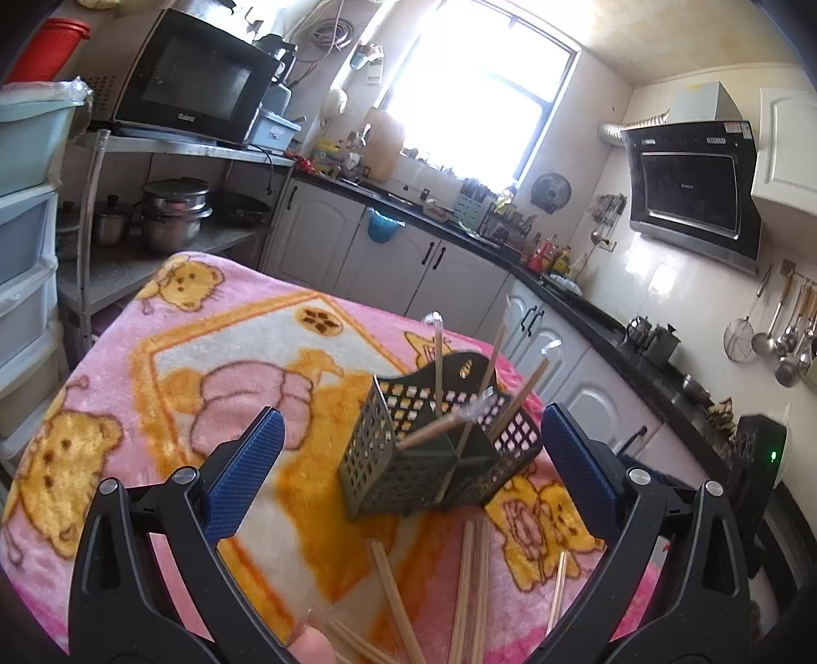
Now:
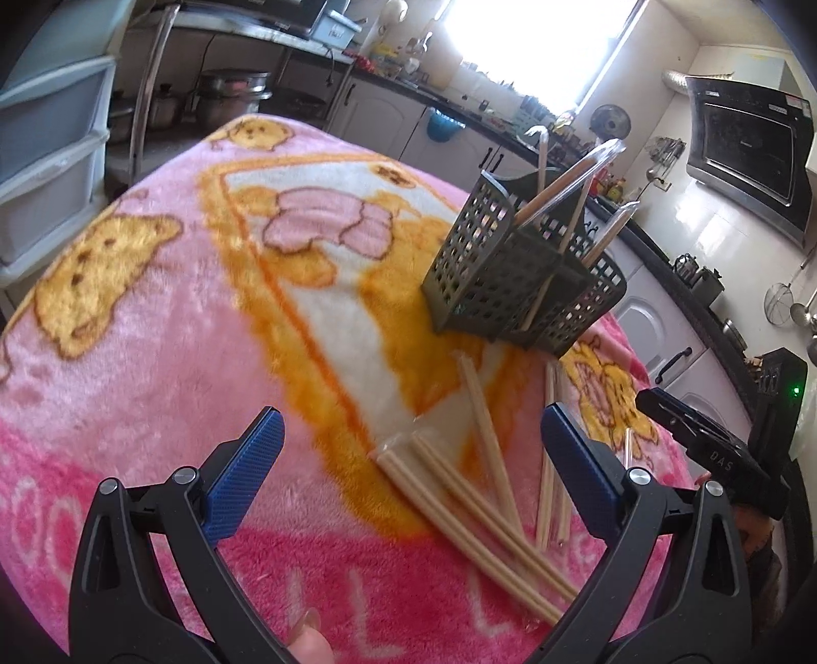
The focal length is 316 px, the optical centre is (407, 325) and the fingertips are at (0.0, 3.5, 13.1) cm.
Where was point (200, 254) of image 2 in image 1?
[140, 464]
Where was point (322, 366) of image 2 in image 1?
[252, 570]
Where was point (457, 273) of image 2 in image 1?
[360, 475]
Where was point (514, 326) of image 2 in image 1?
[428, 500]
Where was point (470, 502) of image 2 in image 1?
[381, 662]
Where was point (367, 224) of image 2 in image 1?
[287, 404]
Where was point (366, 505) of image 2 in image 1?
out of view
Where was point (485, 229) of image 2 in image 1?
[376, 444]
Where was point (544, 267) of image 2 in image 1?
[441, 465]
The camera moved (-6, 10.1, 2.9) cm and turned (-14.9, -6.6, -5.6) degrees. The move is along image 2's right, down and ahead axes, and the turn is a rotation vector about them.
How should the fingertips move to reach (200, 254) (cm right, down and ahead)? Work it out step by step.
Same point in image 1: (140, 464)
Lens distortion: too large to triangulate
Estimated depth ≈ 19.9 cm
Right of the camera ≈ -15.9 cm
Down from the camera ≈ -5.4 cm
Offset = (right, down, depth) − fingertips = (-15.9, -5.4, 19.9) − (0.0, 3.5, 13.1) = (-15.9, -8.9, 6.8) cm
Between the fingers? no
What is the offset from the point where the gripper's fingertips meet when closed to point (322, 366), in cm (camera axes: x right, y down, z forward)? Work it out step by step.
Same point in image 1: (252, 570)
Lens distortion: too large to triangulate
Estimated depth ≈ 18.8 cm
Right of the camera ≈ -5.2 cm
Down from the camera ≈ 2.5 cm
Offset = (right, down, depth) − fingertips = (-5.2, 2.5, 18.8) − (0.0, 3.5, 13.1) = (-5.2, -1.0, 5.7) cm
Between the fingers? no
